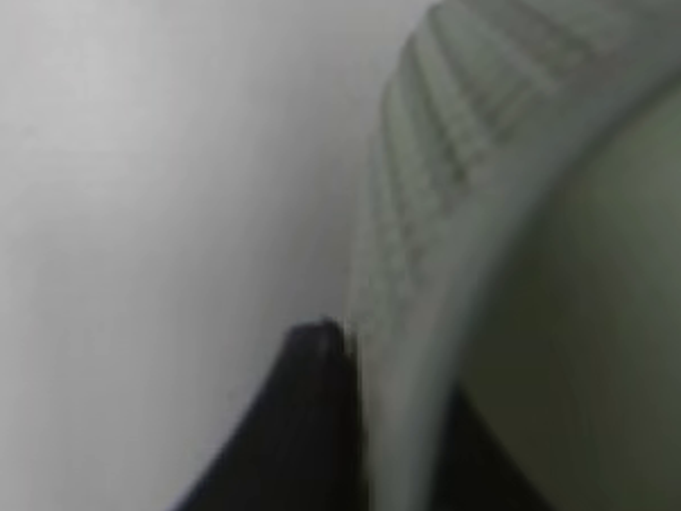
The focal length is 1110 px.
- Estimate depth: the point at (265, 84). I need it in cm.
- That's 23.1 centimetres.
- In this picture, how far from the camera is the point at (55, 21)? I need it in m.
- It's about 0.225 metres away.
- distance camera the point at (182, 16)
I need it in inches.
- I'd say 8.9 inches.
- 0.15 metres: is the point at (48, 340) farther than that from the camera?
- yep
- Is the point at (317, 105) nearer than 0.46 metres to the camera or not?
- yep
